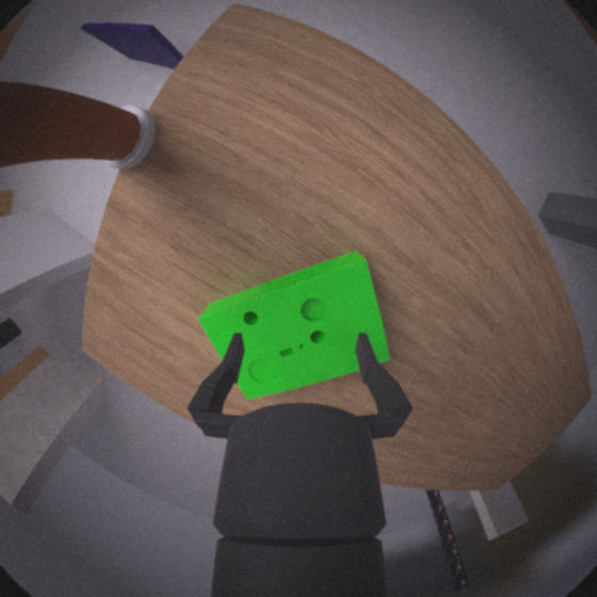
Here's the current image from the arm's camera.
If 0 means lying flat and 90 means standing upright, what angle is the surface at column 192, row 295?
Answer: 0°
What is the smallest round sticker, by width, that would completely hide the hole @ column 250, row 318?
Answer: 1.8 centimetres
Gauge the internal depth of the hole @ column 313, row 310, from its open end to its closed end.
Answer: 0.8 centimetres
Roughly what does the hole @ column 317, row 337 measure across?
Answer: 1.8 centimetres
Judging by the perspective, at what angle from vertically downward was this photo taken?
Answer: 22°
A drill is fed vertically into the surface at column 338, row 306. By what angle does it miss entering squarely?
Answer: 0°
